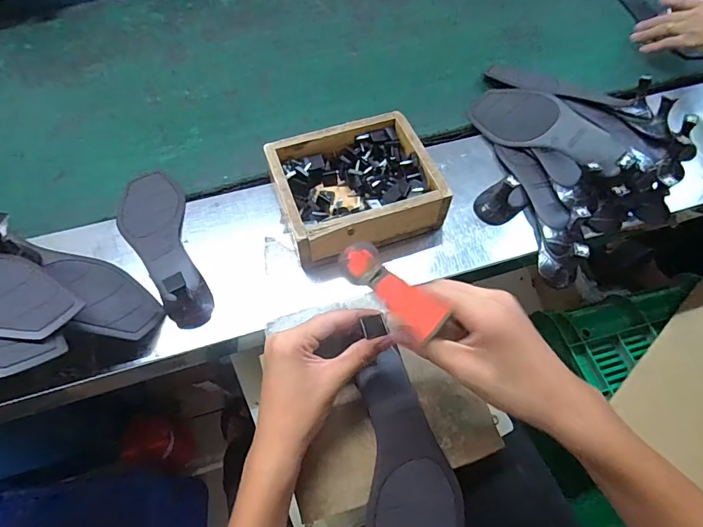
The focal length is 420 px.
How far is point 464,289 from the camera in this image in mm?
306

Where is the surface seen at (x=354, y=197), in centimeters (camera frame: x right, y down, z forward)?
(0.3, -8.2, 51.8)

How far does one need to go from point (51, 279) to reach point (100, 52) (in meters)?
0.57

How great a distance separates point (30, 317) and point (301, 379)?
23.3 centimetres

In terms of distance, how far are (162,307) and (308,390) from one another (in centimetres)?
22.3

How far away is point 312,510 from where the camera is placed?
0.35 meters

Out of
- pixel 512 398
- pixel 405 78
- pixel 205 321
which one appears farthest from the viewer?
pixel 405 78

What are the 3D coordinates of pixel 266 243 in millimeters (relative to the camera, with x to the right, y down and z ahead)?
(-102, -24, 501)

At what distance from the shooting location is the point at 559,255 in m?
0.48

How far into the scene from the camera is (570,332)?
67.6cm

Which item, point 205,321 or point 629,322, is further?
point 629,322

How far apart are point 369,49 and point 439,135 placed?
0.23m

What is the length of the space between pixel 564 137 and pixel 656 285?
0.73 meters

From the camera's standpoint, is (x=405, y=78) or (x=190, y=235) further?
(x=405, y=78)

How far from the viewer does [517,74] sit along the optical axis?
67.3 cm

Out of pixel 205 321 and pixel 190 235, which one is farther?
pixel 190 235

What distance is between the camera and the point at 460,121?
0.63m

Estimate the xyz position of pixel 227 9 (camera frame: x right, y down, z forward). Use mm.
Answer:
(-228, -468, 772)

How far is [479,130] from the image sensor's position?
0.59 meters

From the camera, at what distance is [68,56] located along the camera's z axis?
0.76m

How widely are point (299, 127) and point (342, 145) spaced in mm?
145

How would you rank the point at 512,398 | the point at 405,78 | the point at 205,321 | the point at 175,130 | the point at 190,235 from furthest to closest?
the point at 405,78 > the point at 175,130 > the point at 190,235 > the point at 205,321 > the point at 512,398

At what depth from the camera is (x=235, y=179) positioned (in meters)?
0.58
